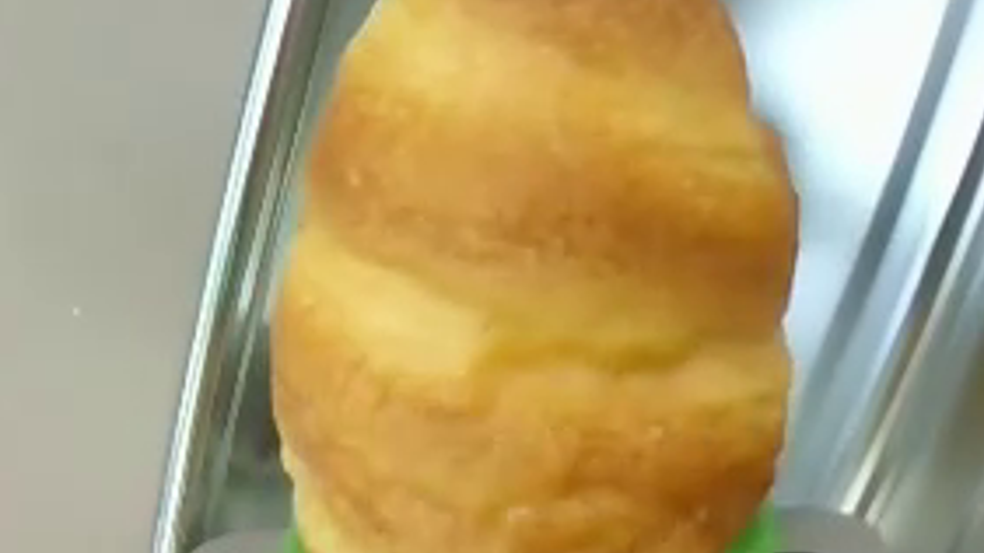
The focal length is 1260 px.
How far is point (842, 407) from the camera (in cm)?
22.1
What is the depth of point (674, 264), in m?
0.099
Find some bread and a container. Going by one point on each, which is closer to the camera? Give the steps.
Bread: pixel (537, 274), depth ~ 9.7 cm
Container: pixel (922, 29), depth ~ 20.5 cm
Depths: 9.7 < 20.5
Closer to the camera: bread
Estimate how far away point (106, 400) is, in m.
0.244
